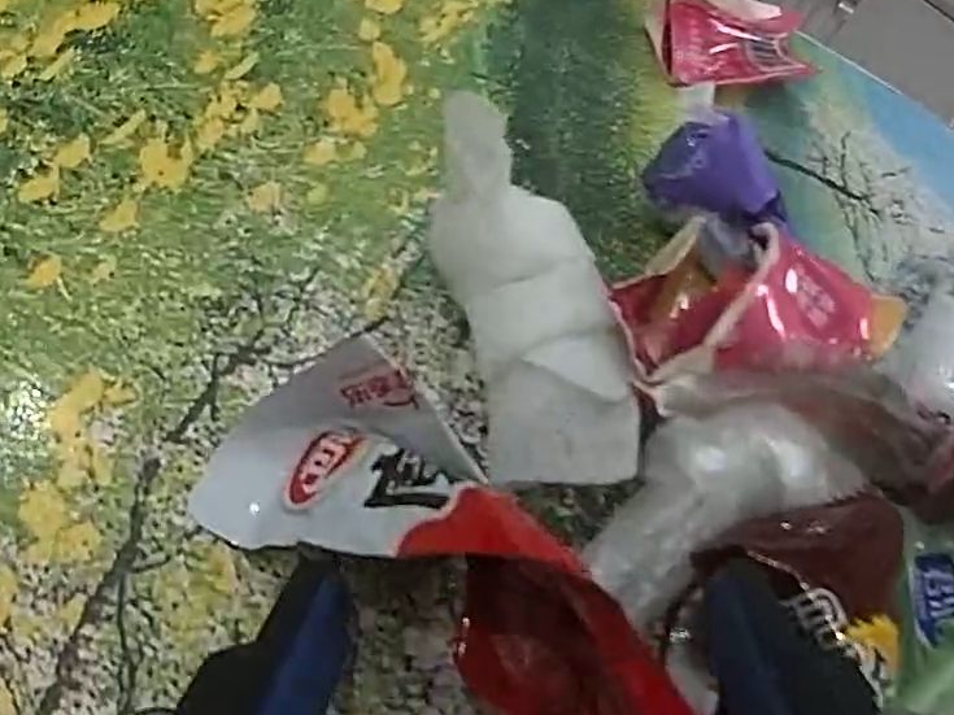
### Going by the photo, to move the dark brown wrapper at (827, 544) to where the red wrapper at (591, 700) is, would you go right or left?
left

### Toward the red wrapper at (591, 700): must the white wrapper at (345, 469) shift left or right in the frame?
right

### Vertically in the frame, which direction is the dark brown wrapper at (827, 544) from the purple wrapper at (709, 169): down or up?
down

